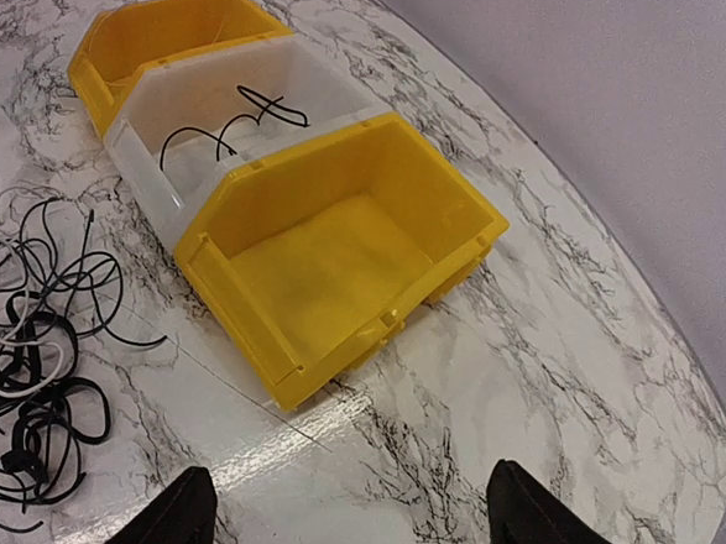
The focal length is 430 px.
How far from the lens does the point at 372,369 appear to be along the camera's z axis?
0.906 feet

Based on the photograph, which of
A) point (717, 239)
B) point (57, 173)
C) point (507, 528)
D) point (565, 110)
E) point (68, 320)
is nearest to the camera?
point (507, 528)

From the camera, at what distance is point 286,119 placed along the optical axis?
1.221 feet

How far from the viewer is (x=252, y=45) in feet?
0.98

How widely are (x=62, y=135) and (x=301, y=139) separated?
0.754 ft

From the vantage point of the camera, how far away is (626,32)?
14.27 inches

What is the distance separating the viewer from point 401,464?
0.25 m

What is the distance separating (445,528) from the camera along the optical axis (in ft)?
0.76

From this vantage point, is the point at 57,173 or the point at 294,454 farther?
the point at 57,173

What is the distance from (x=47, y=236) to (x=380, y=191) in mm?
259

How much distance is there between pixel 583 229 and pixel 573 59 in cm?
20.8

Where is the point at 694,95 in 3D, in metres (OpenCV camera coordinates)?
(0.351, -0.186, 0.330)

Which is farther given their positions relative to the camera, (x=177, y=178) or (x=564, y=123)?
(x=564, y=123)

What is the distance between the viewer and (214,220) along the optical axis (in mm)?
233

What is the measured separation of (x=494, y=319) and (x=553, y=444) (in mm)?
110

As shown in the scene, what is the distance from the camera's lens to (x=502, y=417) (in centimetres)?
28.6

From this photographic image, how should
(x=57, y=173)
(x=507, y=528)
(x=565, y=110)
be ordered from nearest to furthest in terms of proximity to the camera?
(x=507, y=528) < (x=57, y=173) < (x=565, y=110)

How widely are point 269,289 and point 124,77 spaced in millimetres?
273

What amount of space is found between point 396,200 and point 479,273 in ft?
0.30

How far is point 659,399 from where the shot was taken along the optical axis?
343 millimetres

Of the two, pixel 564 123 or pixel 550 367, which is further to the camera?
pixel 564 123

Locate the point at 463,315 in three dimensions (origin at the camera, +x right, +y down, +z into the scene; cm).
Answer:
(7.7, 3.4, 32.1)

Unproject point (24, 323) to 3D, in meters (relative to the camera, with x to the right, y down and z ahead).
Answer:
(-0.207, 0.031, 0.203)
